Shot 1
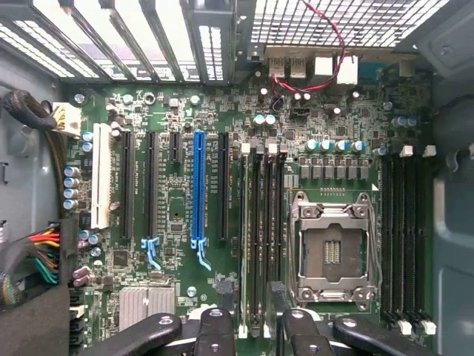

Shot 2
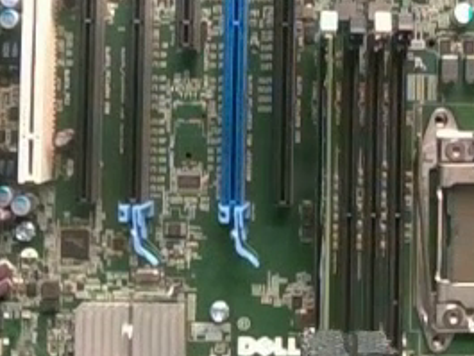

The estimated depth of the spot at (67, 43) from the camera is 307 mm.
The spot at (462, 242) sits 298 mm from the camera.
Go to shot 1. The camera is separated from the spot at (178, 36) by 177 mm.
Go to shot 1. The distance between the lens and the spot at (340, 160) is 258 mm.
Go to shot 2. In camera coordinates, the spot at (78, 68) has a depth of 300 mm.
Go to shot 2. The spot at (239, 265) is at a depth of 310 mm.
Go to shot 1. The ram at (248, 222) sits 253 mm from the camera.
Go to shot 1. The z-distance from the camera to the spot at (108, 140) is 248 mm.
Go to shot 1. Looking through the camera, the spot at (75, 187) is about 249 mm away.
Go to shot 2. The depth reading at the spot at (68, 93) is 309 mm.
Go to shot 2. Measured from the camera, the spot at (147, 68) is 302 mm away.
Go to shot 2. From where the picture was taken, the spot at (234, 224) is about 295 mm away.
